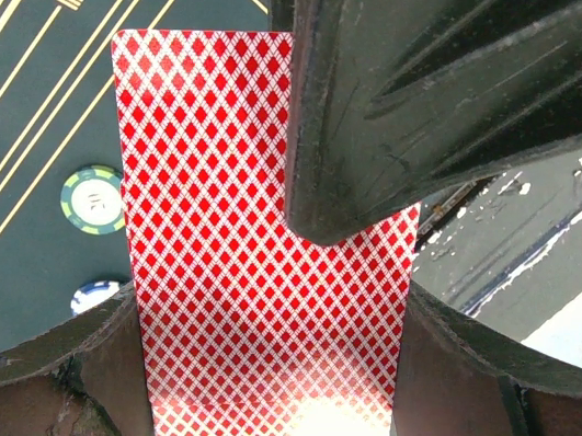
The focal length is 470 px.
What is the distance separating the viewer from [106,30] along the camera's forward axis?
0.242 meters

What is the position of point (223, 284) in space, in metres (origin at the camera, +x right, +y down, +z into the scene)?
(-0.015, 0.015, 0.104)

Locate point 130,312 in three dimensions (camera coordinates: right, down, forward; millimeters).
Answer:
(-34, 20, 99)

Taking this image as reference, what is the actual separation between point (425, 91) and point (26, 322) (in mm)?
316

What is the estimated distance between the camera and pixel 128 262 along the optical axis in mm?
294

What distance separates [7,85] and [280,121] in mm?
220

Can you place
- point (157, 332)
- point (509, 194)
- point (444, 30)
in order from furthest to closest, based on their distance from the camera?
point (509, 194) → point (157, 332) → point (444, 30)

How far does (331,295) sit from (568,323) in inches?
12.49

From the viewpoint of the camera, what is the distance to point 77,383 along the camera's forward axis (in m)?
0.069

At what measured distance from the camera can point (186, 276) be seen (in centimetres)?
10.3

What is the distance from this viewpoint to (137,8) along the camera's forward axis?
0.239 meters

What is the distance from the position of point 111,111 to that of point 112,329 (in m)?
0.197

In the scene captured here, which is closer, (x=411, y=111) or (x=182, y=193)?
(x=411, y=111)

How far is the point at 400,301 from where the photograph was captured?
0.111 metres

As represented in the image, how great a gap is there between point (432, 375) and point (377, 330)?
0.062 ft

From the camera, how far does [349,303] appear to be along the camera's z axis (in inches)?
4.29

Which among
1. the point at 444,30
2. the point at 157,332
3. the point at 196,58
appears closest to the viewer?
the point at 444,30

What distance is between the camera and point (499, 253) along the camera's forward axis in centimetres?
32.3

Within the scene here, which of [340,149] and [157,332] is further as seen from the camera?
[157,332]

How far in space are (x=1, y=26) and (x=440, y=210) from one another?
27.1 cm

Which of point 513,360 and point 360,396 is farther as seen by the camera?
point 360,396

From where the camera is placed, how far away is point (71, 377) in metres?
0.068

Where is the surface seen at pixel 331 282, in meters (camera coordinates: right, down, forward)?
(0.009, 0.014, 0.107)
